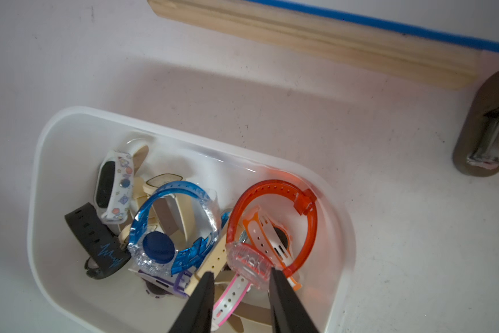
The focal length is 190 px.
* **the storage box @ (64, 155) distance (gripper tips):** 0.202 m.
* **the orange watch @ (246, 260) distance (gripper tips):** 0.041 m.
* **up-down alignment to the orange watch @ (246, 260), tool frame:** Down: 0.025 m.
